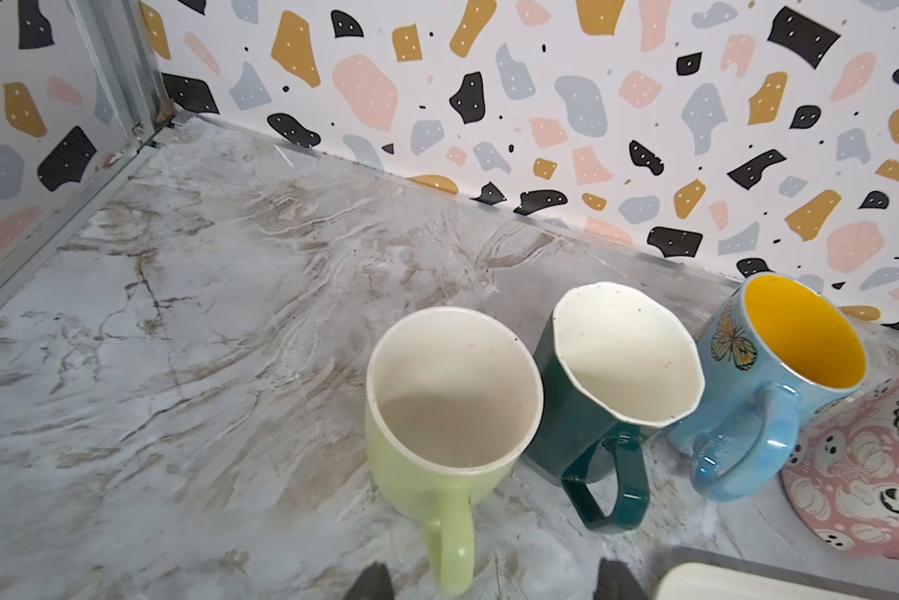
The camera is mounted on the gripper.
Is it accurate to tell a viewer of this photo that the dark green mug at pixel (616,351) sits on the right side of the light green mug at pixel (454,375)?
Yes.
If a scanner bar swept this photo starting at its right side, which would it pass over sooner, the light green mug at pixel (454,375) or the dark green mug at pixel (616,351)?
The dark green mug.
